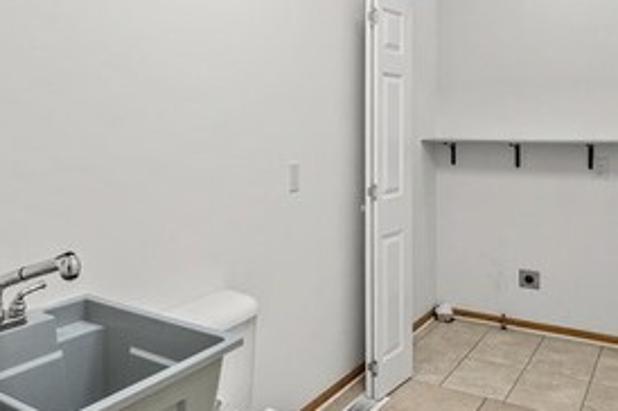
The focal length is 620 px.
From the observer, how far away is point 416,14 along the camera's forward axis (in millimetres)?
3911

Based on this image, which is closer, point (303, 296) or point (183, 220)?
point (183, 220)

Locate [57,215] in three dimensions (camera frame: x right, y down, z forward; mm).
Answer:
(-688, 25, 1627)

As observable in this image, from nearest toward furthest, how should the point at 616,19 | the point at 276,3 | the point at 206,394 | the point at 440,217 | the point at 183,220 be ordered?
the point at 206,394, the point at 183,220, the point at 276,3, the point at 616,19, the point at 440,217

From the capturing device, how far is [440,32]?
4.24 meters

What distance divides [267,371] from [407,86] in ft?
5.18

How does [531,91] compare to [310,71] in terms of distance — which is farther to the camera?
[531,91]

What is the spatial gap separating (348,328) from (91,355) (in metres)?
1.73

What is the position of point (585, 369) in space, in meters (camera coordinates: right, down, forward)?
(1.47, 0.86, 3.64)

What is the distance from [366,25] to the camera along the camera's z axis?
2.99 m

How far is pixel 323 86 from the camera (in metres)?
2.86

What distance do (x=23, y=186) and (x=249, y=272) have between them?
1076mm

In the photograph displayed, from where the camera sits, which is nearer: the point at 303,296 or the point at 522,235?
the point at 303,296

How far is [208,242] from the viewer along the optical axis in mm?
2212

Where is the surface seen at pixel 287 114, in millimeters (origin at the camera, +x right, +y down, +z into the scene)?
(-102, -396, 2610)

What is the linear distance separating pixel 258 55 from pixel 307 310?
1.15 meters

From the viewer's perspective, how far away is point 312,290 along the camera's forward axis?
2851 millimetres

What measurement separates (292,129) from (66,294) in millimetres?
1274

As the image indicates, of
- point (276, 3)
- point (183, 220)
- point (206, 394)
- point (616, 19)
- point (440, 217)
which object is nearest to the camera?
point (206, 394)

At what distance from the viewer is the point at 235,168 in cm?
233

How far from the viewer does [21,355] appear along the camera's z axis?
1.45m

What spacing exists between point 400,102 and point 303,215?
2.77ft

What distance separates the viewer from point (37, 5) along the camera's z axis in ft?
4.95
